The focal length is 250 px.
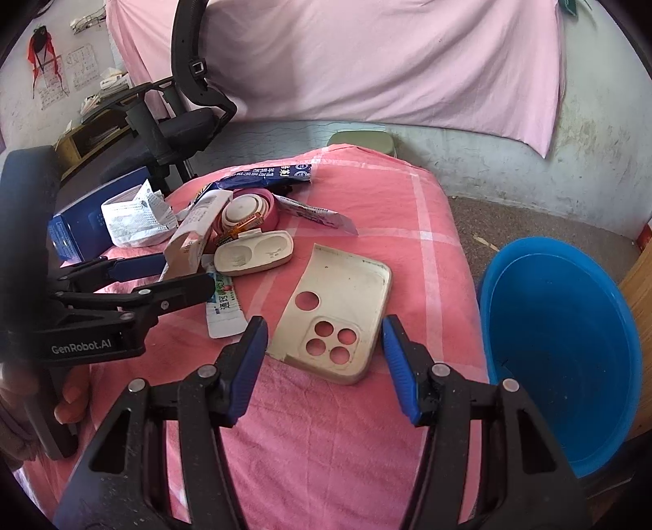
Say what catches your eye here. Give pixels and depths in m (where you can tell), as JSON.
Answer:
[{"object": "sachet", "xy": [220, 310], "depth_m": 0.139}, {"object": "office chair", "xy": [183, 122], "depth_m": 0.652}, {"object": "blue basin", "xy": [558, 347]}, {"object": "navy box", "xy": [81, 228]}, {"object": "beige phone case", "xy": [338, 301], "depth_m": 0.129}, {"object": "pink round container", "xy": [248, 212], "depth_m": 0.185}]

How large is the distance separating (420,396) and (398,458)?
0.04 metres

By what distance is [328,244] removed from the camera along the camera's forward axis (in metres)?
0.17

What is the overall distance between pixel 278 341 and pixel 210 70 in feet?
3.61

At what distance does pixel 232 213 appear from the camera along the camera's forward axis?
18.9 centimetres

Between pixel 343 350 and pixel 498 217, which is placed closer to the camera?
pixel 343 350

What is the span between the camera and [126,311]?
0.284ft

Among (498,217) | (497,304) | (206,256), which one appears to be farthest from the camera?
(498,217)

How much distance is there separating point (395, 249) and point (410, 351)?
0.08 meters

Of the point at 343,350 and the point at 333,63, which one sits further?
the point at 333,63

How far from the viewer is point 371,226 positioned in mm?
175

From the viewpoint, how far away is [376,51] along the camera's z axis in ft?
1.94

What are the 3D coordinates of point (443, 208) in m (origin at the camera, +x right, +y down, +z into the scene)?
(0.104, -0.044, 0.194)

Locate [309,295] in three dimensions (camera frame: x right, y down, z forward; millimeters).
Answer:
(-7, 20, 136)

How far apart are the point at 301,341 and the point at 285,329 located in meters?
0.01

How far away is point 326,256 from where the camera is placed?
155mm

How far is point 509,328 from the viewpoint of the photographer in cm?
28.4

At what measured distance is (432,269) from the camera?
142 millimetres
